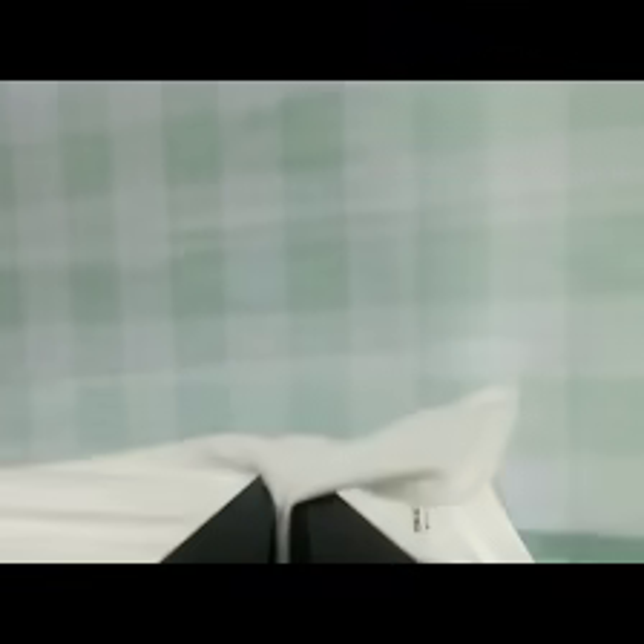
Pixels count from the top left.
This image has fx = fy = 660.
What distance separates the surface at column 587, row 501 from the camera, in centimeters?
38.1

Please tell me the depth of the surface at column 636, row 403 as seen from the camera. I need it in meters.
0.371

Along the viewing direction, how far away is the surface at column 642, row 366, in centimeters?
36.8

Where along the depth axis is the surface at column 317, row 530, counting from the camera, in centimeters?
14.9

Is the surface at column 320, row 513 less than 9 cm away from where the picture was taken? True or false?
False

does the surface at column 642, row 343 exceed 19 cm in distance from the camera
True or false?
True

